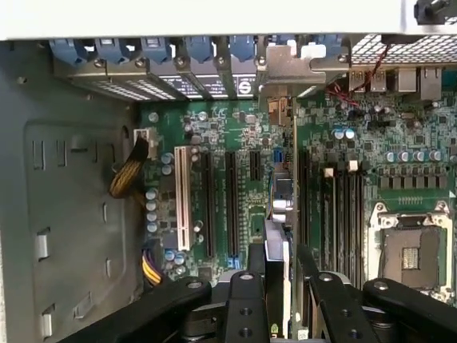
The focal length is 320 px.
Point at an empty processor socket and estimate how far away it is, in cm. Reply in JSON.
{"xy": [411, 253], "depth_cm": 27.6}
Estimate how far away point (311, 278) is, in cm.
10.8
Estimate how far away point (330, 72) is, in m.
0.164
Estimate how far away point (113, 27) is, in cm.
11.4
